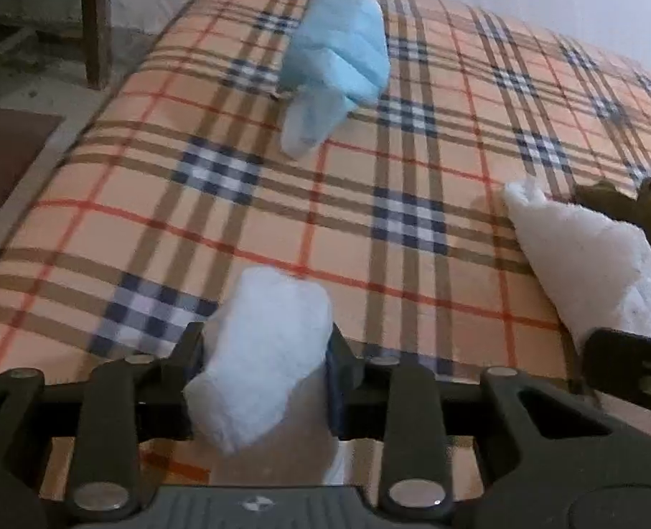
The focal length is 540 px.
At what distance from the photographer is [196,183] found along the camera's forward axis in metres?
0.248

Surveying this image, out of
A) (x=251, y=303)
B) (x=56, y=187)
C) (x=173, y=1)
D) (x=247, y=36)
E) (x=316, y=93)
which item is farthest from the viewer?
(x=173, y=1)

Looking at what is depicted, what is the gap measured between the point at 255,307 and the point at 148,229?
11.7cm

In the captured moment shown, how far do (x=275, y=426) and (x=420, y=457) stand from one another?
0.044 m

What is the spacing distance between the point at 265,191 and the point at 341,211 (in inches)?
1.52

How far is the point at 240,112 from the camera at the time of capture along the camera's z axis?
29.7 centimetres

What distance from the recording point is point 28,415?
78 millimetres

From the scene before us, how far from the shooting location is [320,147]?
11.58 inches

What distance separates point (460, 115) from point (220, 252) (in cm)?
20.7

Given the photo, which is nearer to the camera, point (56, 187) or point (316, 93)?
point (56, 187)

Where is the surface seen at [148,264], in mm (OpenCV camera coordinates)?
(-71, 1, 209)

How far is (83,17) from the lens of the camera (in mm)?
894

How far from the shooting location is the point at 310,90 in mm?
261

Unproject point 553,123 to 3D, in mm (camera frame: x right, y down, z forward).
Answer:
(176, -103, 374)

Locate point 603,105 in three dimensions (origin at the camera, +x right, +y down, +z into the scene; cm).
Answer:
(25.2, -13.4, 41.9)

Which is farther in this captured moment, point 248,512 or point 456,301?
point 456,301

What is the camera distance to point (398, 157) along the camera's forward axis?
30.3 centimetres

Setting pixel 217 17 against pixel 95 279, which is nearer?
pixel 95 279

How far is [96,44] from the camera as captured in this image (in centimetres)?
94.1

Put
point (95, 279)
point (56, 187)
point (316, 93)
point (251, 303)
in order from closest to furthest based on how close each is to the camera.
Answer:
point (251, 303)
point (95, 279)
point (56, 187)
point (316, 93)

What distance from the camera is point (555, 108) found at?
15.43 inches

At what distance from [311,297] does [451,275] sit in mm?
131

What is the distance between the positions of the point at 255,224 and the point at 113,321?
8.3 cm
